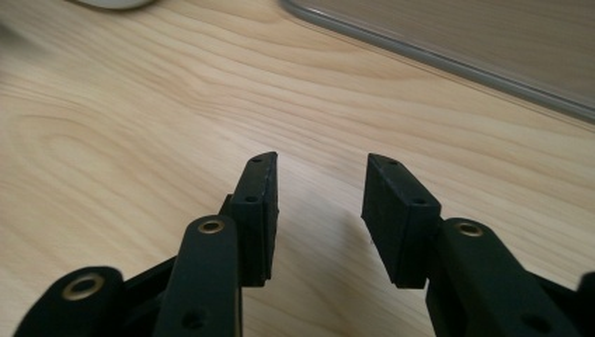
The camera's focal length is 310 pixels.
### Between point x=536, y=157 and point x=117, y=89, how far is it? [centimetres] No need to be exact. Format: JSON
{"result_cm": 20}

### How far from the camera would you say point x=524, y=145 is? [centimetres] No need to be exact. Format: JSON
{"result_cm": 14}

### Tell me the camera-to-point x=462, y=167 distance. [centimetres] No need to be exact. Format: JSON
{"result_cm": 13}

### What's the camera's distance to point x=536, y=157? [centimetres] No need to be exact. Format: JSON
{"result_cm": 14}

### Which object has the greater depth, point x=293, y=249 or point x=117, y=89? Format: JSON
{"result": "point x=117, y=89"}

